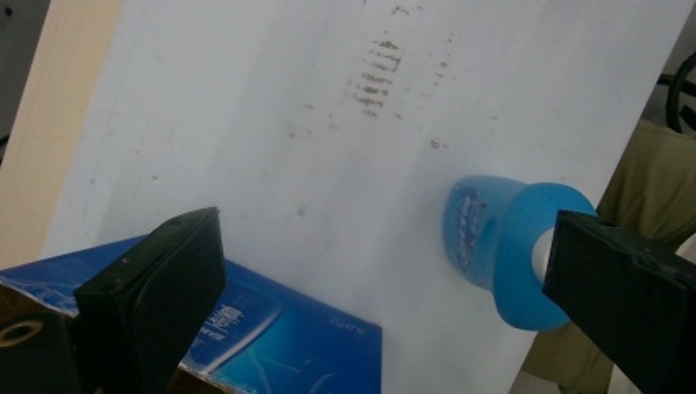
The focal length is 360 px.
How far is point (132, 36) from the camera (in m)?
0.35
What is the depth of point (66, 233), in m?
0.37
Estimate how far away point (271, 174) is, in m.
0.35
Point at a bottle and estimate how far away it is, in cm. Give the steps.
Location: (501, 210)
Opposite edges: (496, 307), (526, 184)
Span in pixels = √((526 - 496)² + (307 - 184)²) = 127 px
True span ≈ 6.9 cm
Depth = focal length × true span / span in pixels = 360 × 6.9 / 127 = 19.6 cm
